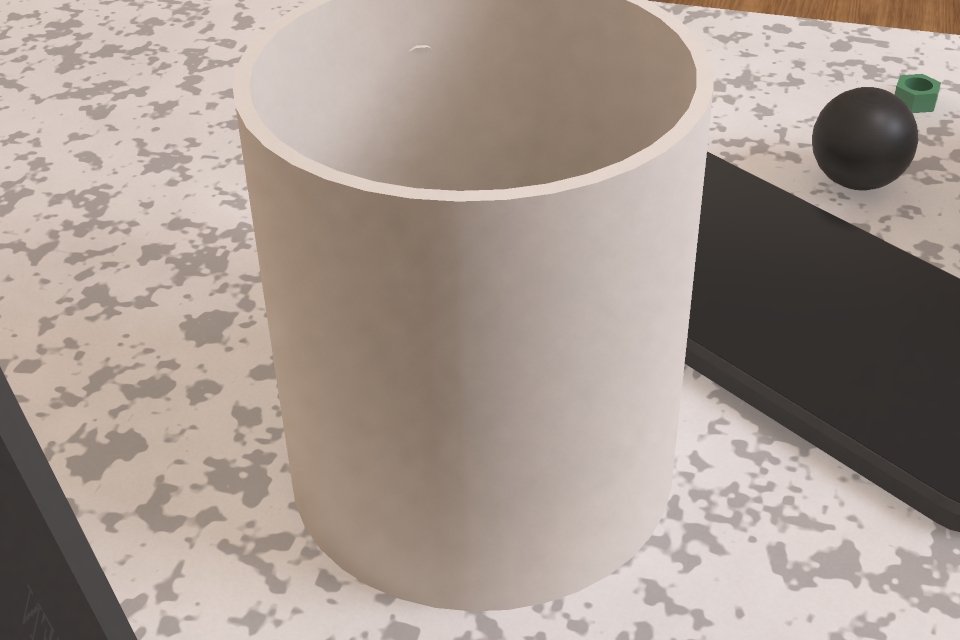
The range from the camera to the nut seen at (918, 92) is forty-two centimetres.
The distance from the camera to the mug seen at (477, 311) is twenty-two centimetres.
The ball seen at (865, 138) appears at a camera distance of thirty-seven centimetres.
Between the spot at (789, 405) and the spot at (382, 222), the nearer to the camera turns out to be the spot at (382, 222).
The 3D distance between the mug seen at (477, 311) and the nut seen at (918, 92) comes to twenty-five centimetres.
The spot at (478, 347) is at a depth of twenty-three centimetres.
